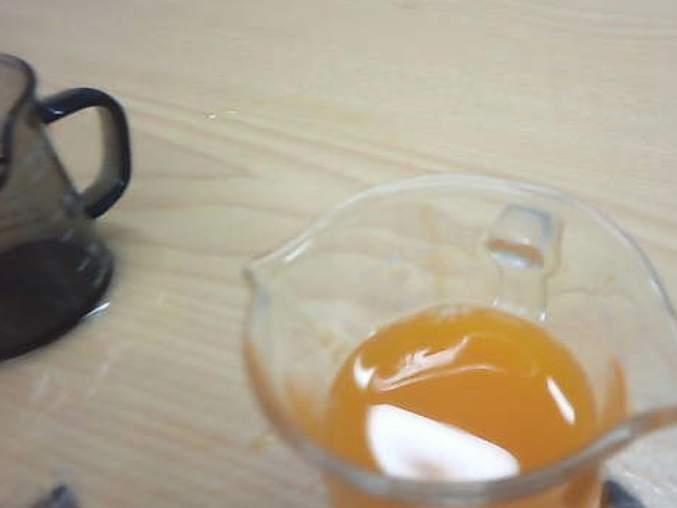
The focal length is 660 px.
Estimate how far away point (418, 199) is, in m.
0.210
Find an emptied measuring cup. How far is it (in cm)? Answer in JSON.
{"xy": [18, 259], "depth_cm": 16.4}
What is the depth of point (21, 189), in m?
0.157
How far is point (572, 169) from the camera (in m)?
0.215
